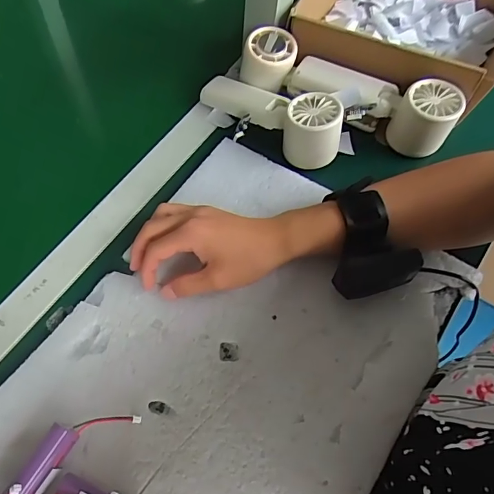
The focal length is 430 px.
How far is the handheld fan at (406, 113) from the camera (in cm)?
44.5
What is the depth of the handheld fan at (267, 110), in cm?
44.8
